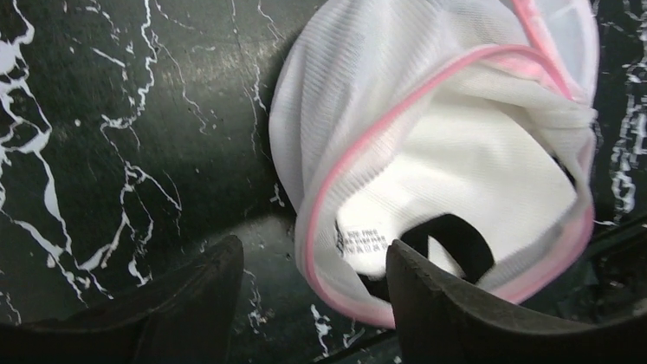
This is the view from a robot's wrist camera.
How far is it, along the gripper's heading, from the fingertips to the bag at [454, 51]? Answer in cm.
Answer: approx. 7.6 cm
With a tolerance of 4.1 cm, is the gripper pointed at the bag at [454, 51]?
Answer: no
